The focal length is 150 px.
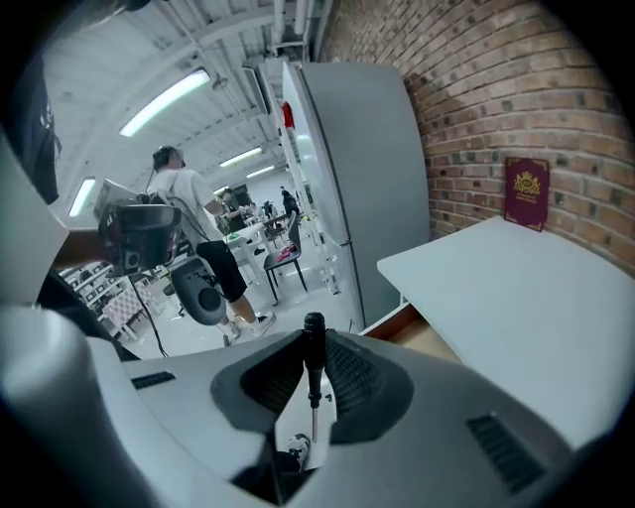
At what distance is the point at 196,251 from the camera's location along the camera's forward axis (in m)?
0.780

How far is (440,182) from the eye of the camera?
0.599m

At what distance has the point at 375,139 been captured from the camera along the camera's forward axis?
51.9 centimetres

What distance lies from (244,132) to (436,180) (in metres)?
3.808

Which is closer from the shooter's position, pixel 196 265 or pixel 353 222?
pixel 353 222

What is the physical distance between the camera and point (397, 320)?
1.282 ft

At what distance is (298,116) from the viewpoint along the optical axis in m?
0.519

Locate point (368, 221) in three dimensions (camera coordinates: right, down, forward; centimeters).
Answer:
(23.7, -15.1, 65.4)

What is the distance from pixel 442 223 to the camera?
2.242 feet

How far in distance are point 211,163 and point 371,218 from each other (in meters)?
4.666

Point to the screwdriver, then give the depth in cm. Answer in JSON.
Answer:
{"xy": [314, 373], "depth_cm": 10.0}

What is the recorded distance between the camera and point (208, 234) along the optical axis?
856 millimetres

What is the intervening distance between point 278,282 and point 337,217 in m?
1.494

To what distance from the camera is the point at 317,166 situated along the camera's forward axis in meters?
0.552

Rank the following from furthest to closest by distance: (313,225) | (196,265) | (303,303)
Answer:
1. (303,303)
2. (313,225)
3. (196,265)

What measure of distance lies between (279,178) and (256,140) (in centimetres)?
119.3

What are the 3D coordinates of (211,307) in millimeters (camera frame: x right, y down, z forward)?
(-704, 351, 856)

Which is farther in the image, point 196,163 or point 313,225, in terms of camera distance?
point 196,163
